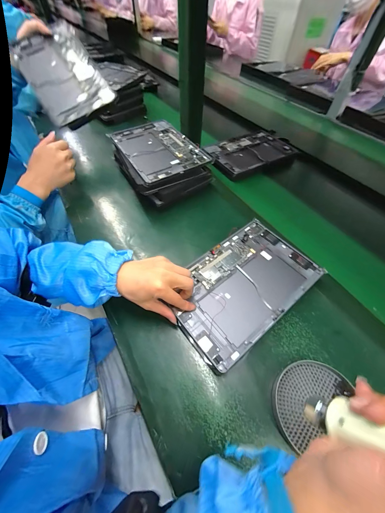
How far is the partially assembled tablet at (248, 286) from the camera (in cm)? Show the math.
Opposite edges: (285, 242), (188, 340)
Physical size ≈ 24.2 cm
Apparent size = √((285 − 188)² + (340 − 242)²) = 138 px
Focal length ≈ 210 px
Depth = focal length × physical size ÷ apparent size = 210 × 24.2 ÷ 138 = 36.8 cm
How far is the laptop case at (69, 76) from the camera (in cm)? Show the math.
Opposite edges: (27, 36), (85, 123)
Physical size ≈ 27.0 cm
Apparent size = √((85 − 27)² + (123 − 36)²) = 105 px
Depth = focal length × physical size ÷ apparent size = 210 × 27.0 ÷ 105 = 54.0 cm
